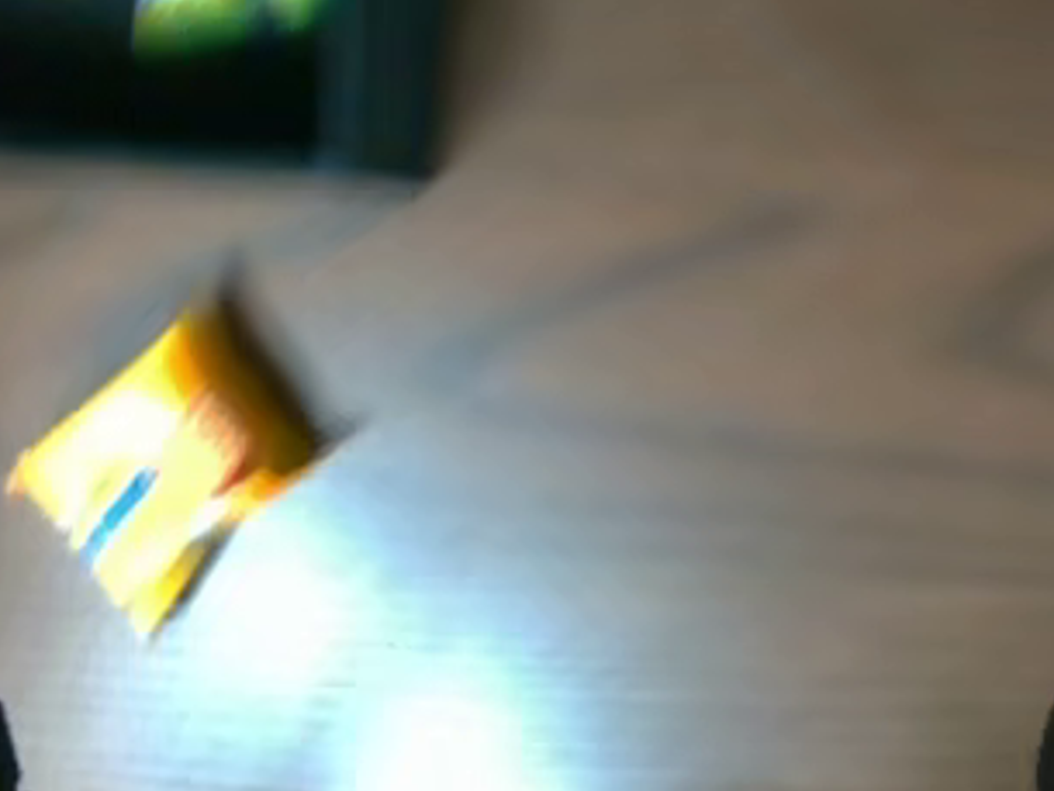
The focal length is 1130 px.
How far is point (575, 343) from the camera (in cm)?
29.5
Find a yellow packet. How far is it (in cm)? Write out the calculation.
Pixel: (195, 440)
Endpoints: (80, 550), (275, 370)
Apparent size = √((275 - 80)² + (550 - 370)²) = 265 px
Real size ≈ 6.9 cm
Distance = focal length × real size / apparent size = 1130 × 6.9 / 265 = 29.4 cm
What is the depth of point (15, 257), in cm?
31.2
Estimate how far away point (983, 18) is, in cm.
27.2
